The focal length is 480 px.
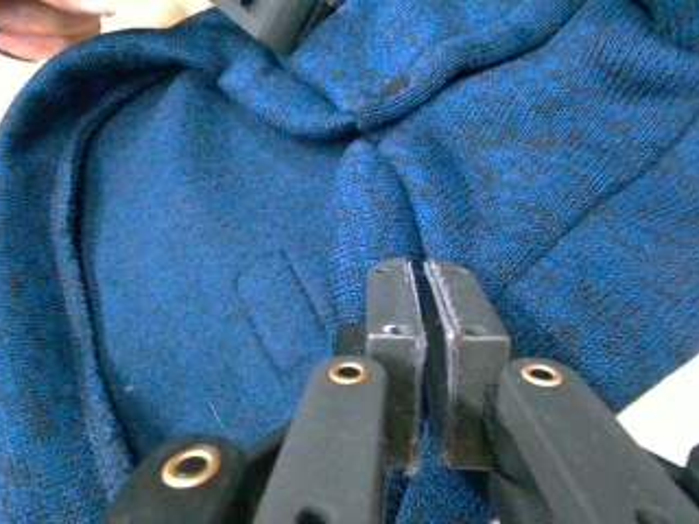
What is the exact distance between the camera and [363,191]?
0.126 m

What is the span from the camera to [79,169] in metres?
0.199

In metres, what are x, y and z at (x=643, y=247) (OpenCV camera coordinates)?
(0.064, -0.003, 0.100)

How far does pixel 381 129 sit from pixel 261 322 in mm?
68

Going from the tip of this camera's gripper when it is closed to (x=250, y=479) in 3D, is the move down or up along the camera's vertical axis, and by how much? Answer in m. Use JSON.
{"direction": "down", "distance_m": 0.021}

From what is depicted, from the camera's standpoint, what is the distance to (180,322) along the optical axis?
0.144 m

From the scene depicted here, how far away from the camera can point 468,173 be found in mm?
126

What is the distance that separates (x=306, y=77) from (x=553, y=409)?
14.1 centimetres

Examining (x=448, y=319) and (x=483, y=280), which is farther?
(x=483, y=280)

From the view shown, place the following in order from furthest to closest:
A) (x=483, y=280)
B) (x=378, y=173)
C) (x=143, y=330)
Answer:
1. (x=143, y=330)
2. (x=378, y=173)
3. (x=483, y=280)

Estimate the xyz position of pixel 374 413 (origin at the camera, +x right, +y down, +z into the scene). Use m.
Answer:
(0.003, 0.019, 0.061)

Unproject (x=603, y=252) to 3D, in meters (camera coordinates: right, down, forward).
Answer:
(0.056, -0.002, 0.102)

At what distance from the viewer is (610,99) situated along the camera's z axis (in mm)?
123

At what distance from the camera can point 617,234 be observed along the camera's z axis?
10.4 cm

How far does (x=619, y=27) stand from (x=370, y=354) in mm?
117

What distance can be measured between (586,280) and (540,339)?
0.055 ft

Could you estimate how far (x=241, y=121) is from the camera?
0.588ft

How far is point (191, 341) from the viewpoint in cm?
13.8

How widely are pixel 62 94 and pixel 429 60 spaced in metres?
0.153

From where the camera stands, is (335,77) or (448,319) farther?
(335,77)

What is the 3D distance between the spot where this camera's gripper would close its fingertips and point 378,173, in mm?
35

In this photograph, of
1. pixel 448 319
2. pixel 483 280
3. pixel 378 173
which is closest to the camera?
pixel 448 319

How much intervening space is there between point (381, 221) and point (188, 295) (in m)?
0.067

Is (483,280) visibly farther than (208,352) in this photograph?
No

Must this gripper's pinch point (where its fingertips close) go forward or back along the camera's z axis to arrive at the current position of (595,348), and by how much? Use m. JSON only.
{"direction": "back", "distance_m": 0.020}

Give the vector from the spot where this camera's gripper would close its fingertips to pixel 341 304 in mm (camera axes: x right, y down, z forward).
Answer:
(-15, 4, 2)

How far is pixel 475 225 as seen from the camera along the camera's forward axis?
0.376ft
